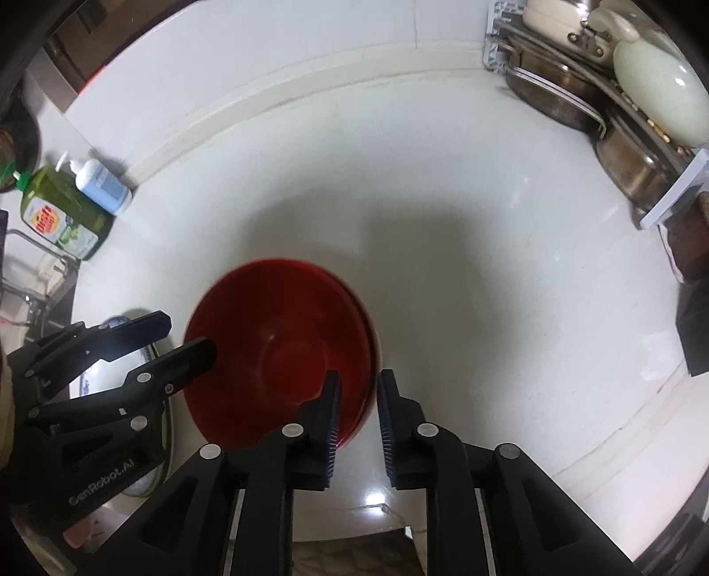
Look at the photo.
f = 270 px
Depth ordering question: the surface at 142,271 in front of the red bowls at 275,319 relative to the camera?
no

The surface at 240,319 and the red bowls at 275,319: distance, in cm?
Roughly 2.3 centimetres.

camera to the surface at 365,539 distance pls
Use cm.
The surface at 365,539 sits about 15.9 centimetres away.

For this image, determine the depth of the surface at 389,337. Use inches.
Estimated at 8.2 inches.

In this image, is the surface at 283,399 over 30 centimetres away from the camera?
no

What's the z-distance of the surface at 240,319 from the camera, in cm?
Close to 16.3 centimetres.

